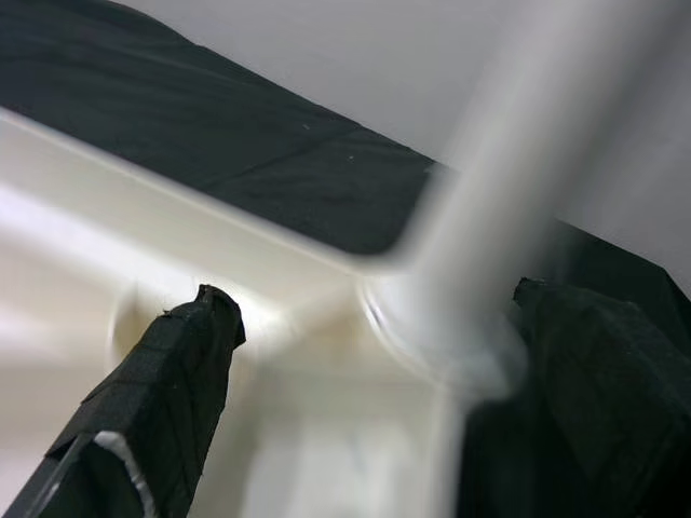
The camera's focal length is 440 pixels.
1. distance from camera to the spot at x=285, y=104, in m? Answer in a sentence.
The distance between the lens and the spot at x=285, y=104 is 0.471 m.
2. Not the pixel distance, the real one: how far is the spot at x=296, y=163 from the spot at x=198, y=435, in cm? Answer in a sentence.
The distance from the spot at x=296, y=163 to the spot at x=198, y=435 is 31.3 cm.
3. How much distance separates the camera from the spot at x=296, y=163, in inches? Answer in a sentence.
The spot at x=296, y=163 sits 14.6 in from the camera.
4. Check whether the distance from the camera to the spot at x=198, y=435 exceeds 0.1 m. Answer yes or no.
No
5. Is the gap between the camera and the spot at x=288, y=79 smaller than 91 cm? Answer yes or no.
Yes
